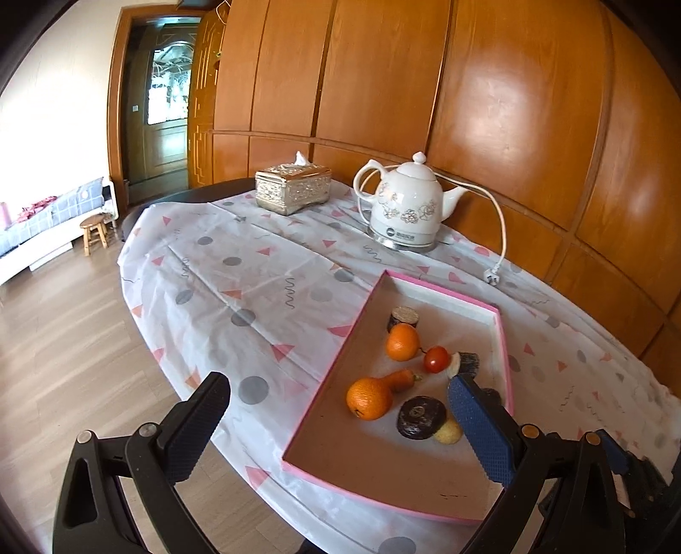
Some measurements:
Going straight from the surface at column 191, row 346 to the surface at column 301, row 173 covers 47.0 cm.
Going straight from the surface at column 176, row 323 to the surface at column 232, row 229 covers 27.5 cm.
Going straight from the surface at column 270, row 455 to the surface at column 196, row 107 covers 267.2 cm.
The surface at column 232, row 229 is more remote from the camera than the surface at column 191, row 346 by 23.4 cm.
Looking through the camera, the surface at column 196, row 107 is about 165.5 cm away.
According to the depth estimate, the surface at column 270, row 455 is 19.6 cm from the camera.
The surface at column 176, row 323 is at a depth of 29.1 cm.
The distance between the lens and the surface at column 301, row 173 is 56.9 cm.
